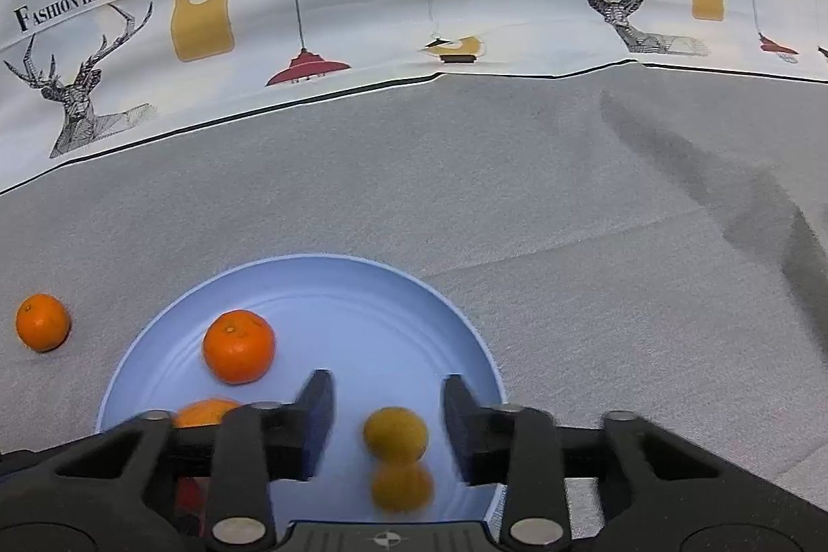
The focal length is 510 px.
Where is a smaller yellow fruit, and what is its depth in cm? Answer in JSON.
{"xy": [395, 433], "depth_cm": 21.5}
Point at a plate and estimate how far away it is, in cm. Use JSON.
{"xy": [387, 338], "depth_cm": 26.5}
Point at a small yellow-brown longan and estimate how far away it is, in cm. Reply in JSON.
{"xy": [399, 485], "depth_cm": 20.2}
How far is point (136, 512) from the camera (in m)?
0.056
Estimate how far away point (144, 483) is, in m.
0.064
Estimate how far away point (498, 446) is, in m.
0.095
